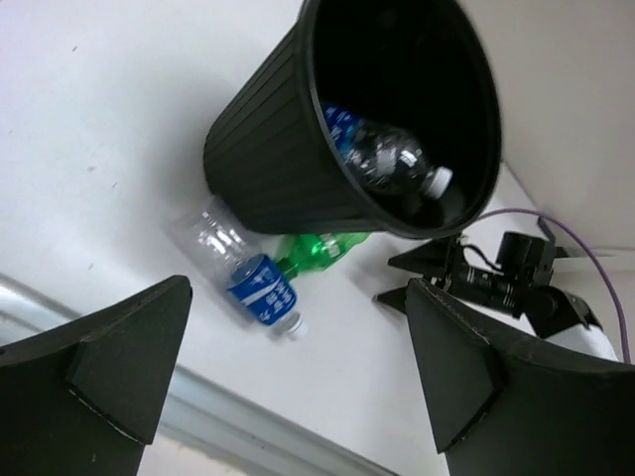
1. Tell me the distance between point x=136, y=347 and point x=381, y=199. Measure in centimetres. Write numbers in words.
thirty-two centimetres
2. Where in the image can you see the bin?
x=269, y=160
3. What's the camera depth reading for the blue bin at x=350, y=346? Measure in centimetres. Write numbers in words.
not in this picture
